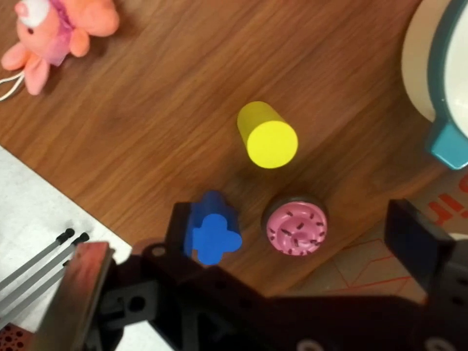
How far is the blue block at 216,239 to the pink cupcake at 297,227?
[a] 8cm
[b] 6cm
b

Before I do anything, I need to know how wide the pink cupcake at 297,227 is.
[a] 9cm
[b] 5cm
b

